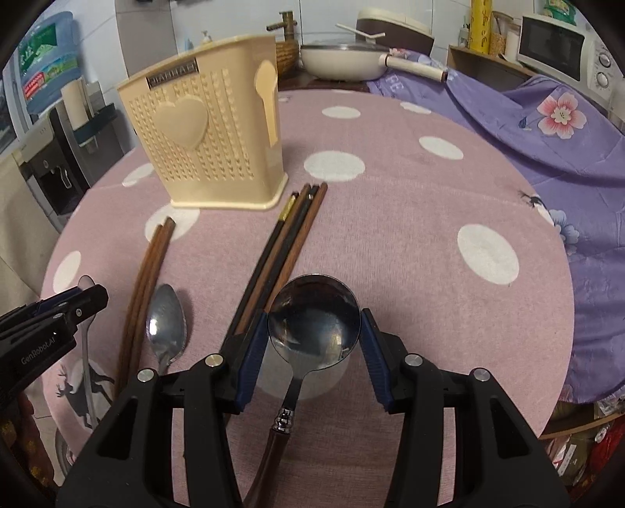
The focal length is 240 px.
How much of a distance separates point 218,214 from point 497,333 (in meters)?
0.27

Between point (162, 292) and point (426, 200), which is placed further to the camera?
point (426, 200)

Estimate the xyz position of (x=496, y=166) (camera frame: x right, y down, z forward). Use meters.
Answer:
(0.285, -0.132, 0.272)

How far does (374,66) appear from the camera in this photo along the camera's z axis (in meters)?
0.52

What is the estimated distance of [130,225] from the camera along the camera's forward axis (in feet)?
0.75

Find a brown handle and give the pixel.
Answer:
(268, 457)

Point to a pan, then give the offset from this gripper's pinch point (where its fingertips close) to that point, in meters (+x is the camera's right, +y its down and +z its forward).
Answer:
[344,58], offset (0.088, -0.571, 0.372)

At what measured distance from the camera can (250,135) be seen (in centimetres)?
16.4

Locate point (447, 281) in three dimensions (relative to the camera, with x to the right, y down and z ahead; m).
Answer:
(0.104, 0.022, 0.163)

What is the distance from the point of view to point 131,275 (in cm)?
18.3

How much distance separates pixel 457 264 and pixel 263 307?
0.16 metres

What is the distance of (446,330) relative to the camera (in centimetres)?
13.9

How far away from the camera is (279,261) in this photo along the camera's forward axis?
0.585ft

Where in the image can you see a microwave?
[563, 43]

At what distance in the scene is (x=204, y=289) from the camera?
0.17 m

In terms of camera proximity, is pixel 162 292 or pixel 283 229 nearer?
pixel 162 292

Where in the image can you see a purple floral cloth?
(547, 128)

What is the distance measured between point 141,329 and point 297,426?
13.6 centimetres

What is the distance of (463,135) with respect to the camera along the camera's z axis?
33.6 centimetres

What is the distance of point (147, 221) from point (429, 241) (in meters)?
0.30

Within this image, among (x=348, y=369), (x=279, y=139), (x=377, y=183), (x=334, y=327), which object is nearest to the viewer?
(x=334, y=327)
